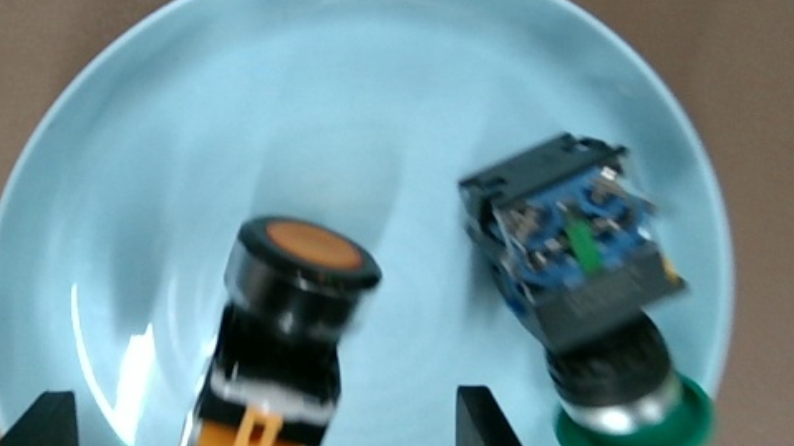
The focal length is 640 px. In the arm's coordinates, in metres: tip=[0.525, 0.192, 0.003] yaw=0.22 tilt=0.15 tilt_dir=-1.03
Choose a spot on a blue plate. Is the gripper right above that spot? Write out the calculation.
Blue plate: pixel (330, 87)
Where the gripper would land: (271, 402)
Error right in the image ≈ 0.017 m
Error up in the image ≈ 0.078 m
Image right, in the arm's axes = (cos(yaw), sin(yaw)) = (cos(0.22), sin(0.22)) = (0.976, 0.218)
Image up, in the arm's axes = (-sin(yaw), cos(yaw)) = (-0.218, 0.976)
Move = error right × image right + error up × image up = 0.017 × (0.976, 0.218) + 0.078 × (-0.218, 0.976) = (0.000, 0.080) m
Target = tip + move = (0.525, 0.192) + (0.000, 0.080) = (0.525, 0.272) m
Distance to move = √(0.000² + 0.080²) = 0.080 m
Lined up (within 0.02 m)? 0.080 ≥ 0.02, so no
